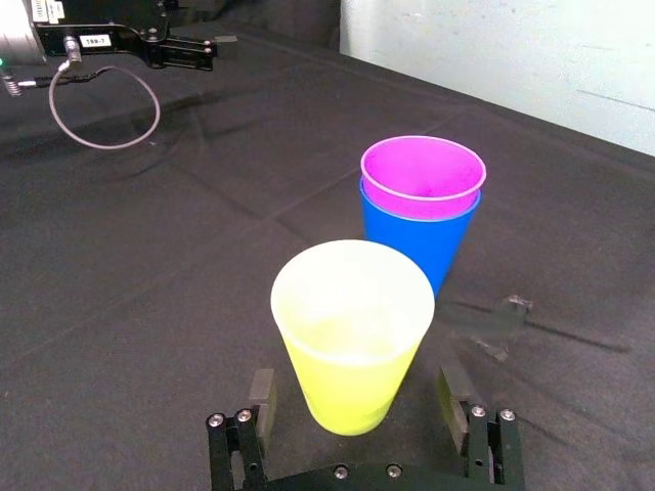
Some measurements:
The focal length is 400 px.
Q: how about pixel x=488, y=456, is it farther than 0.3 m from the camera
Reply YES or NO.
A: NO
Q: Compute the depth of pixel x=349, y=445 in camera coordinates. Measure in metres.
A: Roughly 0.197 m.
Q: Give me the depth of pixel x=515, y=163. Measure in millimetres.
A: The depth is 390 mm.
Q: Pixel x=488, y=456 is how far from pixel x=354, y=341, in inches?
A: Straight line: 3.2 in.
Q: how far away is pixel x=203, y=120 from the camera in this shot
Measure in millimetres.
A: The depth is 464 mm.
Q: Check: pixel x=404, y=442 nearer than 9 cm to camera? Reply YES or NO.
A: NO
